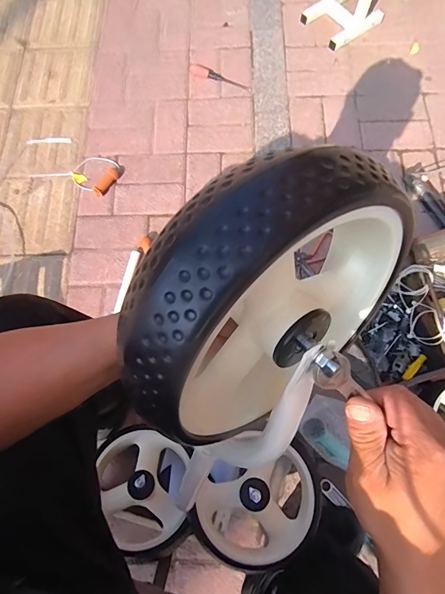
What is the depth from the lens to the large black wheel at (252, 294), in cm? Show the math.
Opposite edges: (134, 408), (379, 162)
True size across the view ≈ 23.8 cm
Size in pixels = √((379 − 134)² + (408 − 162)²) = 347 px
Focal length ≈ 360 px
Depth = focal length × true size / size in pixels = 360 × 23.8 / 347 = 24.7 cm
